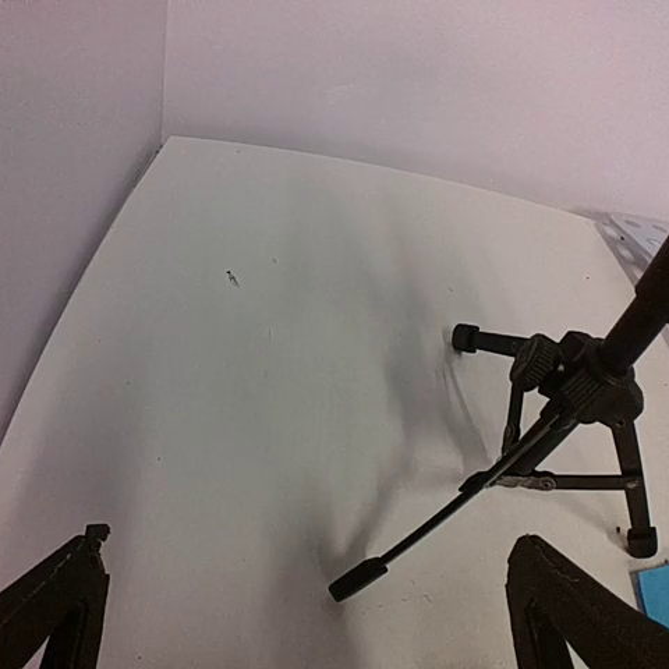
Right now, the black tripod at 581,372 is 11 cm from the gripper tips.
